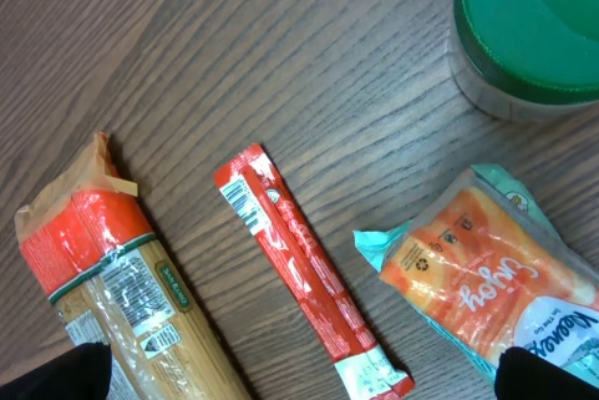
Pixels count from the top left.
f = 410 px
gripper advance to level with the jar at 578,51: 4.1 cm
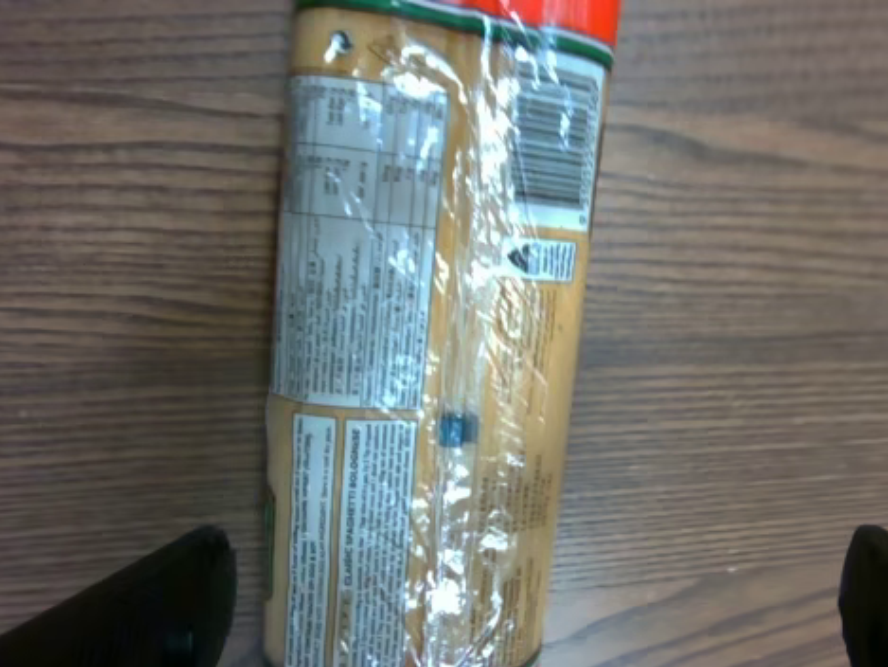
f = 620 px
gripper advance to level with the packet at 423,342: 7.3 cm
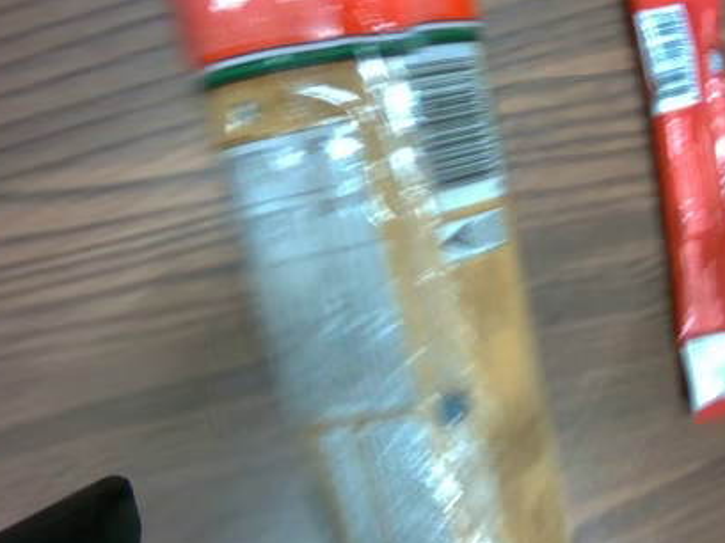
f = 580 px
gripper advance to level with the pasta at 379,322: 7.3 cm
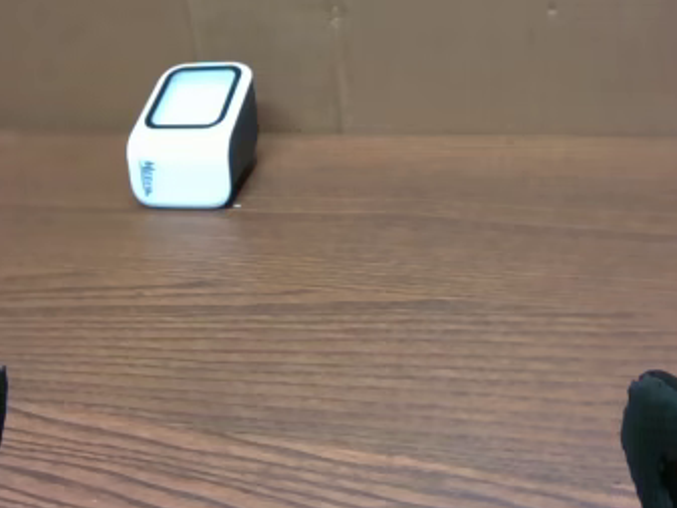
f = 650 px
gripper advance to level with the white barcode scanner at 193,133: 41.5 cm
